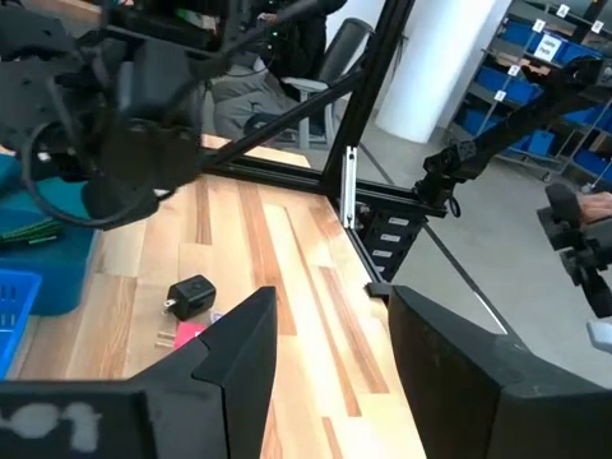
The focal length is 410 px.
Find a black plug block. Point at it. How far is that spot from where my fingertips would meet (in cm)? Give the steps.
Where the fingertips would meet: pixel (338, 305), depth ≈ 11.0 cm
Black plug block: pixel (190, 295), depth ≈ 42.0 cm
Forward = object depth - fingertip depth = 42.0 - 11.0 = 31.0 cm
Right of the fingertips ≈ -12.1 cm
Down from the fingertips ≈ 4.4 cm
Distance = √(forward² + right² + down²) = √(31.0² + (-12.1)² + 4.4²) = 33.6 cm
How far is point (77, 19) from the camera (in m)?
1.655
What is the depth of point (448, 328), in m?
0.079
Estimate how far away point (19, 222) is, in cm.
47.5
